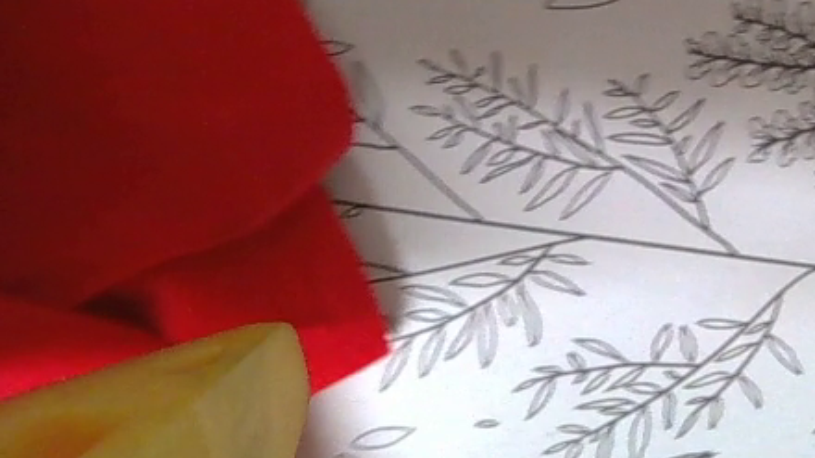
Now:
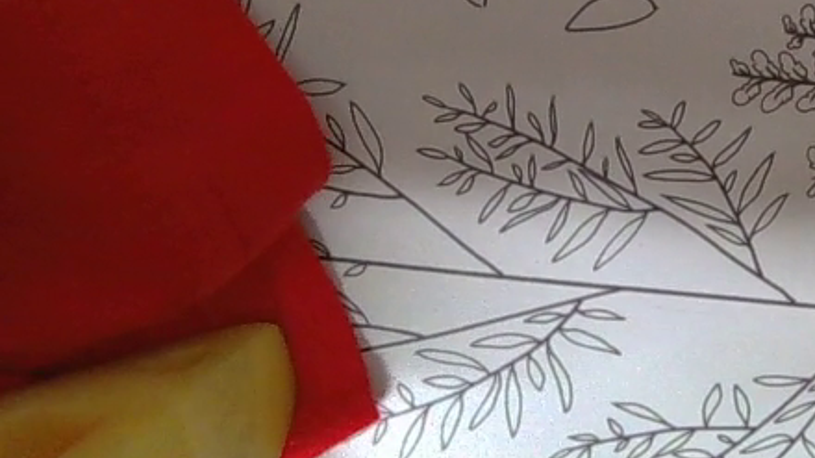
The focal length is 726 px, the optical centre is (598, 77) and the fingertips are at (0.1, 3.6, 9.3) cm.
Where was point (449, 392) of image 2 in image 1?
[430, 324]
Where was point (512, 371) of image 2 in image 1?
[486, 308]
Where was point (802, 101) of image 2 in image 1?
[747, 78]
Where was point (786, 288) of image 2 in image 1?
[729, 241]
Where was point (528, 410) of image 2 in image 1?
[499, 344]
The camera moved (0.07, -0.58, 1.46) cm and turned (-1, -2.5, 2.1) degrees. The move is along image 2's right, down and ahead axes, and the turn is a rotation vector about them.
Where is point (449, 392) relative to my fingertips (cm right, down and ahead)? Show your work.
In image 1: (430, 324)
Lens distortion: small
Without the rotation = (430, 324) rotated by (1, 2.5, -2.1) degrees = (473, 313)
Disparity in y = 313 - 392 = -79 px
Pixels from centre = 313 - 77 = 236 px
Depth = (focal length * move down - pixels from centre * move ahead) / disparity = (726 * (-0.58) - 236 * 1.46) / (-79) = (-421.08 - 344.56) / (-79) = -765.64 / (-79) = 9.7 cm
Right of the camera = (x - centre x) * depth / focal length = (449 - 598) * 9.7 / 726 = -2.0 cm
Down from the camera = (y - centre y) * depth / focal length = (392 - 77) * 9.7 / 726 = 4.2 cm
Offset = (right, down, depth) - fingertips = (-2.0, 4.2, 9.7) - (0.1, 3.6, 9.3) = (-2.1, 0.6, 0.4) cm
Between the fingers? maybe
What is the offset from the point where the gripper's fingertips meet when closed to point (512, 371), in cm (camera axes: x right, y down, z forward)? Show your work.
In image 1: (486, 308)
Lens distortion: small
Without the rotation = (486, 308) rotated by (1, 2.5, -2.1) degrees = (527, 296)
Disparity in y = 296 - 371 = -75 px
Pixels from centre = 296 - 77 = 219 px
Depth = (focal length * move down - pixels from centre * move ahead) / disparity = (726 * (-0.58) - 219 * 1.46) / (-75) = (-421.08 - 319.74) / (-75) = -740.82 / (-75) = 9.9 cm
Right of the camera = (x - centre x) * depth / focal length = (512 - 598) * 9.9 / 726 = -1.2 cm
Down from the camera = (y - centre y) * depth / focal length = (371 - 77) * 9.9 / 726 = 4.0 cm
Offset = (right, down, depth) - fingertips = (-1.2, 4.0, 9.9) - (0.1, 3.6, 9.3) = (-1.3, 0.4, 0.6) cm
Between the fingers? yes
